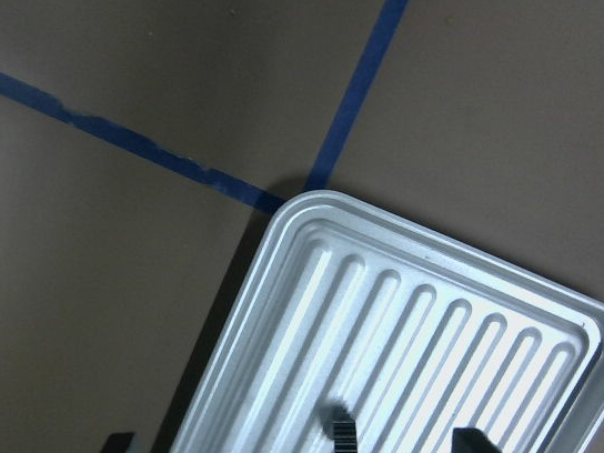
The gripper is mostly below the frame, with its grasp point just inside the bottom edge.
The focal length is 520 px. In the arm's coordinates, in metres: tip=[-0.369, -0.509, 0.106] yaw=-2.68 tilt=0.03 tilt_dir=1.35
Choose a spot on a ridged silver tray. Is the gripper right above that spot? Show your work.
Ridged silver tray: at (419, 344)
Going straight down, the gripper lands at: (279, 335)
Gap right in the picture ~ 0.074 m
Gap up in the picture ~ -0.007 m
Picture right, in the arm's axes = (cos(yaw), sin(yaw)) = (cos(-2.68), sin(-2.68)) = (-0.895, -0.445)
Picture up, in the arm's axes = (-sin(yaw), cos(yaw)) = (0.445, -0.895)
Move = gap right * picture right + gap up * picture up = 0.074 * (-0.895, -0.445) + (-0.007) * (0.445, -0.895) = (-0.069, -0.027) m
New position = tip + move = (-0.369, -0.509) + (-0.069, -0.027) = (-0.438, -0.536) m
Distance to move = sqrt((-0.069)**2 + (-0.027)**2) = 0.074 m
Lined up (within 0.02 m)? 0.074 >= 0.02, so no
